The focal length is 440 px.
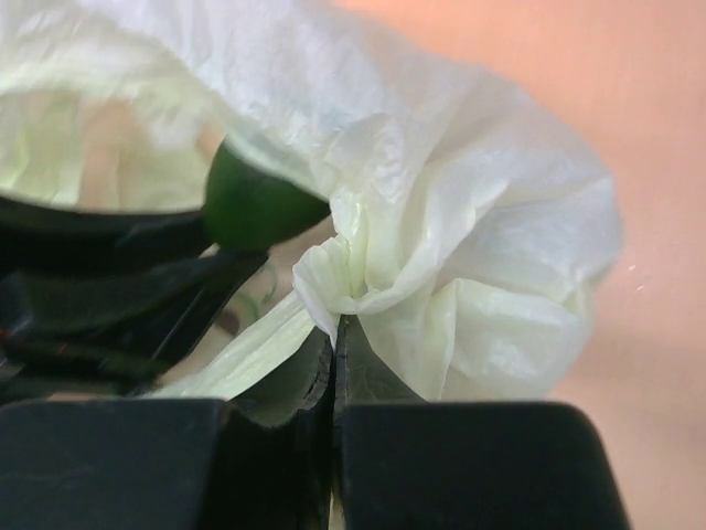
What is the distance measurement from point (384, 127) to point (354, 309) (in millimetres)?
77

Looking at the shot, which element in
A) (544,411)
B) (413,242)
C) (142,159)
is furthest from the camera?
(142,159)

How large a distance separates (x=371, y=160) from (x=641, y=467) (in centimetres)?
21.8

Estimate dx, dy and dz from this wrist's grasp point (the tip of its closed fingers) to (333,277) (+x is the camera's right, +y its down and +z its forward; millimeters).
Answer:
(-2, -16, 1)

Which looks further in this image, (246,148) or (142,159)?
(142,159)

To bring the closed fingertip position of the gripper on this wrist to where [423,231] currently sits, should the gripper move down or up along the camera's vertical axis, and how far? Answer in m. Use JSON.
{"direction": "up", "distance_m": 0.034}

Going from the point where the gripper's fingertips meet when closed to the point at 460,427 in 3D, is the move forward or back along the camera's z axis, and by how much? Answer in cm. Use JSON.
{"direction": "back", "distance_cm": 11.7}

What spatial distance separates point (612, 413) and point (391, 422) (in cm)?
25.6

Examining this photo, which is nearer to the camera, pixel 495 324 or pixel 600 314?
pixel 495 324

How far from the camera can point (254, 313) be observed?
11.02 inches

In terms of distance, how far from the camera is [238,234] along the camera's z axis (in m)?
0.214

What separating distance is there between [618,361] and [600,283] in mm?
44

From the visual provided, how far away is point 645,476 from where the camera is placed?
0.231 meters

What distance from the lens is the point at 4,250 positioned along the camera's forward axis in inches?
6.62

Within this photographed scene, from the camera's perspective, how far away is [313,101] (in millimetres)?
180

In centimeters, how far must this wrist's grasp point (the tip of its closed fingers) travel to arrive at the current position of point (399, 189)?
5.7

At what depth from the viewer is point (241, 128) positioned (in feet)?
0.617

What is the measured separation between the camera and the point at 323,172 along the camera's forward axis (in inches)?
6.95

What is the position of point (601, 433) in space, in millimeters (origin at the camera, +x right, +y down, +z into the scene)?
(136, 91, 238)

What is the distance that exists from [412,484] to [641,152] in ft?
0.898

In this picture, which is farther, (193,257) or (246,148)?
(193,257)

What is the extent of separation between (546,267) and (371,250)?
95 mm

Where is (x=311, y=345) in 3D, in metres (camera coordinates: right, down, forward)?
(-0.011, 0.020, 0.112)

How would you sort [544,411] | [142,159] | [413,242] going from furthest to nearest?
[142,159] → [413,242] → [544,411]

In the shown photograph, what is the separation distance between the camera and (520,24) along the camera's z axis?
0.856ft

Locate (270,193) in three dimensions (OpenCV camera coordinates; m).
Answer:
(-0.038, -0.034, 0.198)

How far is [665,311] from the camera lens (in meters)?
0.233
